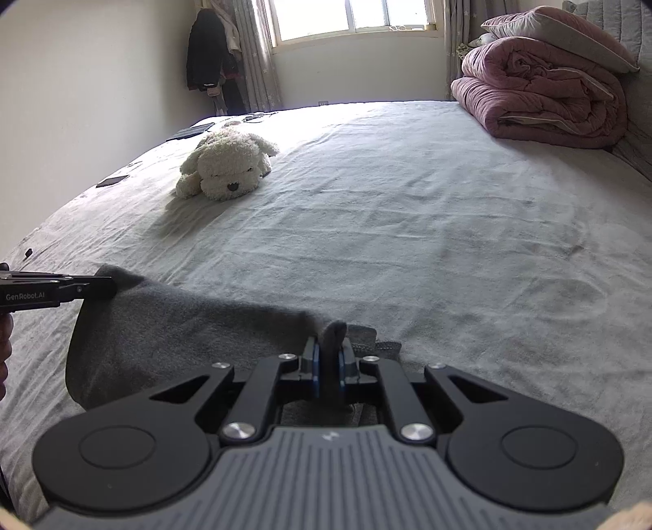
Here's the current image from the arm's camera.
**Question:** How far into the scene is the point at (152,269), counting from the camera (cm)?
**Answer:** approximately 38.3 centimeters

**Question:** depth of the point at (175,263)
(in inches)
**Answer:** approximately 15.3 inches

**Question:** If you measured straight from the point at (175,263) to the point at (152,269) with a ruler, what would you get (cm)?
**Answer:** approximately 3.8 centimeters

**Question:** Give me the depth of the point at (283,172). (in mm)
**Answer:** approximately 617 millimeters

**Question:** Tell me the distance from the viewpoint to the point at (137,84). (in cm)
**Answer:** approximately 161.6 centimeters

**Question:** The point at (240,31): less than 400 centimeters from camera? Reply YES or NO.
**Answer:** YES

